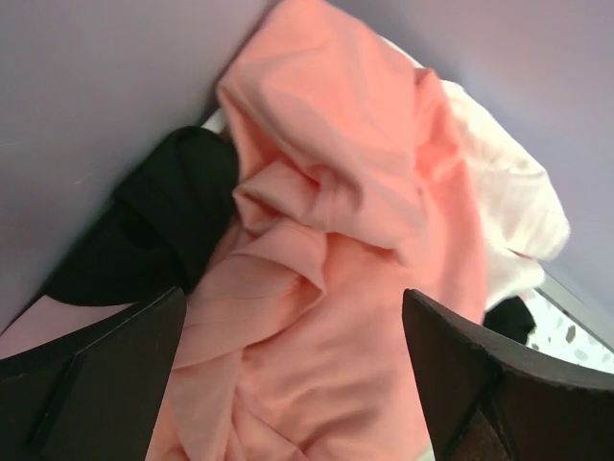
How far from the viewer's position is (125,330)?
99 mm

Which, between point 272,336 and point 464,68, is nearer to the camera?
point 272,336

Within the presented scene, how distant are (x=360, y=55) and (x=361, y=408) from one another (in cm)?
19.6

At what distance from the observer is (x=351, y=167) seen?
0.178m

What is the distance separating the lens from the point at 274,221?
0.190 meters

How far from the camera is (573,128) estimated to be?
252 mm

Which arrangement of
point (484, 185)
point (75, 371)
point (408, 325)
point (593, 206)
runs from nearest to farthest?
point (75, 371), point (408, 325), point (484, 185), point (593, 206)

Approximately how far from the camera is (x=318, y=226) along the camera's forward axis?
0.599ft

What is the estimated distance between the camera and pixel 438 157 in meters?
0.285

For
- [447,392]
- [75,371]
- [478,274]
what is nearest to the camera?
[75,371]

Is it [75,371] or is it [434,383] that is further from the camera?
[434,383]

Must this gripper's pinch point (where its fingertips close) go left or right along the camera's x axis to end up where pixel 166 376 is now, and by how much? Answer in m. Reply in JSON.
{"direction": "left", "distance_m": 0.043}

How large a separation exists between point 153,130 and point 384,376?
0.557 feet

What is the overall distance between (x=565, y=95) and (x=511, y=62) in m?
0.040

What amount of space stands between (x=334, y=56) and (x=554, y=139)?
178mm

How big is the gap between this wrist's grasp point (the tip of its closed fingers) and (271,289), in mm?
39

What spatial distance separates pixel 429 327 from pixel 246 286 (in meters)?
0.096

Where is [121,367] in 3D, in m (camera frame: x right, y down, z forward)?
(-0.050, 0.035, 0.097)

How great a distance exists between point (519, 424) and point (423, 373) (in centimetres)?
5.5

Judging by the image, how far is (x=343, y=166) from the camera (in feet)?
0.584

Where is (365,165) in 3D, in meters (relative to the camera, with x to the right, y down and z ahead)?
(0.026, -0.034, 0.185)

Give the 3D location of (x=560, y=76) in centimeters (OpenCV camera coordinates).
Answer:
(15.3, -9.7, 22.8)

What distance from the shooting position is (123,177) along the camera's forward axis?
0.181 metres

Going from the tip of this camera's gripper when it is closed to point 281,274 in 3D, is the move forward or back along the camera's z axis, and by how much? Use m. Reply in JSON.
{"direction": "forward", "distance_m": 0.037}

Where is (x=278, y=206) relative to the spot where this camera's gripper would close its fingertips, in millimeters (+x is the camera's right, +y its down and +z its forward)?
(-9, -38, 39)

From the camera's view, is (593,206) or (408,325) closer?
(408,325)

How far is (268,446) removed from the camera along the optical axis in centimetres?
18.5
